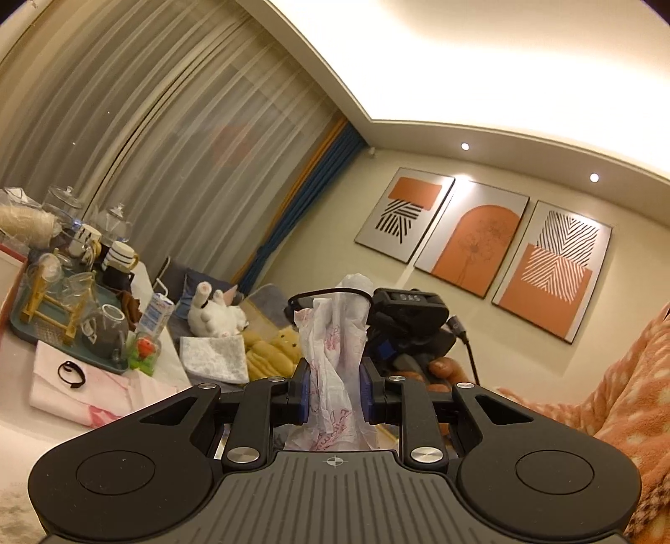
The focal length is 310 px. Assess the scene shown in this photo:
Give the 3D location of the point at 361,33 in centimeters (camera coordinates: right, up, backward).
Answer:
(15.6, 149.9, -136.2)

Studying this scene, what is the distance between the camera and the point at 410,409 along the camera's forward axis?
7.8 centimetres

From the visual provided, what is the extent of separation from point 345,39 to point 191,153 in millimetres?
1282

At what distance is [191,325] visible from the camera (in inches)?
65.93

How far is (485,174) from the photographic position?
1.777 metres

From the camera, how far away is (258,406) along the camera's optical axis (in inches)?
3.12

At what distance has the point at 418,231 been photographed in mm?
1930

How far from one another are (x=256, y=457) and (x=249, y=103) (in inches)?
97.05

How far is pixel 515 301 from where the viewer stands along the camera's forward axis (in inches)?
55.61

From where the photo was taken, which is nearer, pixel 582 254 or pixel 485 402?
pixel 485 402

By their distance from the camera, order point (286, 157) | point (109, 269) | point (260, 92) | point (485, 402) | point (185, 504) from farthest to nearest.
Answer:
point (286, 157)
point (260, 92)
point (109, 269)
point (485, 402)
point (185, 504)

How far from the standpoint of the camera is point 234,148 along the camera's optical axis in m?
2.045

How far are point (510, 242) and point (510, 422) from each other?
5.754 feet

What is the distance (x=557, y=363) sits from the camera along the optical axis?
1.188 metres

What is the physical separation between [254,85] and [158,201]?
111.3 centimetres

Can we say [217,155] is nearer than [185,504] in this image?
No

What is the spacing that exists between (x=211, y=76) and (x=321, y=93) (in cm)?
96.2

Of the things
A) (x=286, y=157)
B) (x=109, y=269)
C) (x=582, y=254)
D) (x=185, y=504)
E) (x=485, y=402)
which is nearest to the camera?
(x=185, y=504)

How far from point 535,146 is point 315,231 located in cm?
172.3

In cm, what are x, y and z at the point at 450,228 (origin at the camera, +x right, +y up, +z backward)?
(70.8, 38.0, -179.8)

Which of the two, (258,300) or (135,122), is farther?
(258,300)

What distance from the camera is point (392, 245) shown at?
2.011m

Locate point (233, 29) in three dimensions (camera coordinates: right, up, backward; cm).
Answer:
(-72.4, 185.6, -155.8)
